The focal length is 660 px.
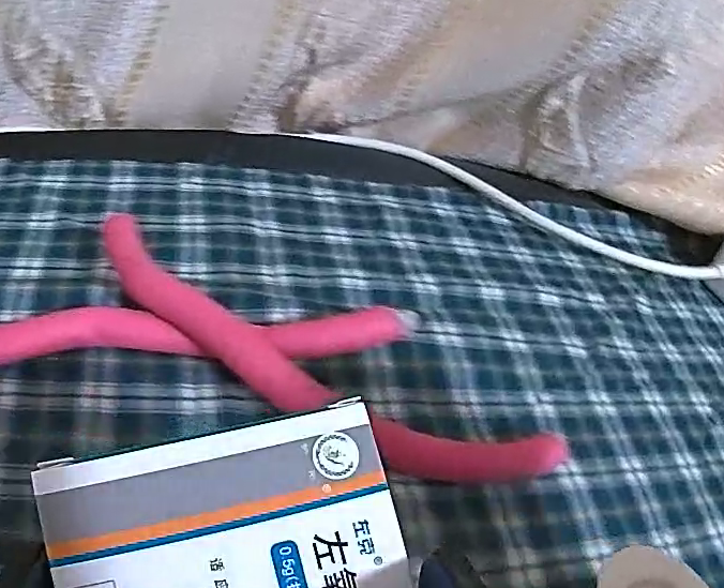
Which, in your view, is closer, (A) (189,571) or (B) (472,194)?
(A) (189,571)

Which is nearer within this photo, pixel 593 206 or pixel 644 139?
pixel 644 139

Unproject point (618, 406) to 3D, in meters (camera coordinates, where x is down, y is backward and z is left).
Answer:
(0.051, -0.305, -0.128)

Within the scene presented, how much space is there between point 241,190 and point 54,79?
0.449 feet

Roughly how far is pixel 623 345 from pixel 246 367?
0.22 meters

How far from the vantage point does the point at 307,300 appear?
297mm

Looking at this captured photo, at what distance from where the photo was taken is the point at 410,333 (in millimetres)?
300

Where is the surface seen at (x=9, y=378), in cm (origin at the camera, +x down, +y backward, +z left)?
(3.0, -22.2, 13.2)

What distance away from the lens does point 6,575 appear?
0.284ft

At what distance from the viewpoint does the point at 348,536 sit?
4.34 inches

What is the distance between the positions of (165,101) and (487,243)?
0.21 metres

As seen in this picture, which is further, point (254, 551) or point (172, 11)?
point (172, 11)

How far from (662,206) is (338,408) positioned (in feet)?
1.35

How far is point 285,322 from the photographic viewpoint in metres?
0.28

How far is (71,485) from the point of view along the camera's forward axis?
3.92 inches

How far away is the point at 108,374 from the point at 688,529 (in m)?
0.26

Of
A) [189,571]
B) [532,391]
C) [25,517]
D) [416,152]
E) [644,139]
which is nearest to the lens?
[189,571]

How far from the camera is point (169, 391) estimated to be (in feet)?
0.79

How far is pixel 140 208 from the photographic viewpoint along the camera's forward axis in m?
0.33

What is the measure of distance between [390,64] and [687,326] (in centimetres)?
24.3

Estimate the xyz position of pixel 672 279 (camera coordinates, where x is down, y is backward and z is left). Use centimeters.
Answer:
(-1.6, -42.8, -21.9)

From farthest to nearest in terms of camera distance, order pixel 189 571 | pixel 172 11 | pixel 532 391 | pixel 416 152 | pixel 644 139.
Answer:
1. pixel 416 152
2. pixel 644 139
3. pixel 172 11
4. pixel 532 391
5. pixel 189 571

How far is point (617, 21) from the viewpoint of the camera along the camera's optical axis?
1.079 ft
